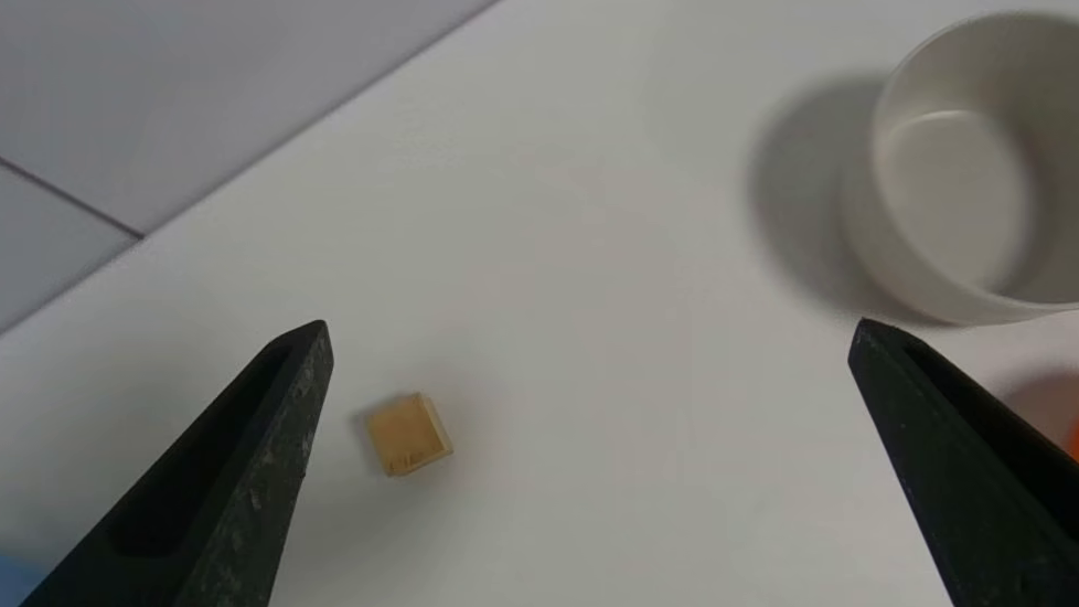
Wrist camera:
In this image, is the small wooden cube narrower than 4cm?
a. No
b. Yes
b
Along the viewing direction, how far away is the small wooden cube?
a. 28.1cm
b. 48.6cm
a
